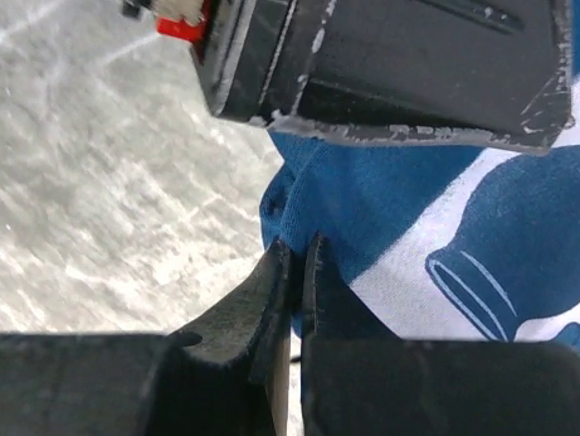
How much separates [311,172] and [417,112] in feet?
0.166

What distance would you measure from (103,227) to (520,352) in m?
0.237

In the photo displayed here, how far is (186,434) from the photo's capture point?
0.042m

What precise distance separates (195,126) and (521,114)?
142 mm

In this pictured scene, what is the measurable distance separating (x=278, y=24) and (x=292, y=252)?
0.238 ft

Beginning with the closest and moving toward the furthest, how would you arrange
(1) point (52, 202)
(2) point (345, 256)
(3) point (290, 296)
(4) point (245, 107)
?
(4) point (245, 107)
(3) point (290, 296)
(2) point (345, 256)
(1) point (52, 202)

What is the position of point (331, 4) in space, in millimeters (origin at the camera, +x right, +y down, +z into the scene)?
(6, -31, 70)

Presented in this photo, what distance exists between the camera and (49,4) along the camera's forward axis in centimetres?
21.0

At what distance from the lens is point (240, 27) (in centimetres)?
6.7

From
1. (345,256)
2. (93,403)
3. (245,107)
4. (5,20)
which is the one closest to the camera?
(93,403)

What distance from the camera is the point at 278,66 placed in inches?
2.81

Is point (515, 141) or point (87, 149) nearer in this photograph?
point (515, 141)

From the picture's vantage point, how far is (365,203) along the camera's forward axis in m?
0.151

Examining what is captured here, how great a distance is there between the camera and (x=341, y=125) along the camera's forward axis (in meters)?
0.082

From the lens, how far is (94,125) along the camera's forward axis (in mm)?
225

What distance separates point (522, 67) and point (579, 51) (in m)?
0.061

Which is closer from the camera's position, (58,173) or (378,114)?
(378,114)

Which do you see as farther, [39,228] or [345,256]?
[39,228]

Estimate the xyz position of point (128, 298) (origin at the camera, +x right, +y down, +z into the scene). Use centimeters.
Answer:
(-8.1, 4.0, 25.7)

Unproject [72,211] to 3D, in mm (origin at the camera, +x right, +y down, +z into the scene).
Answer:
(-106, -4, 247)

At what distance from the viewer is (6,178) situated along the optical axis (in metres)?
0.251

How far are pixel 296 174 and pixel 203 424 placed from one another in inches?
3.93

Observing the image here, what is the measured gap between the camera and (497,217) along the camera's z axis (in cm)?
16.0
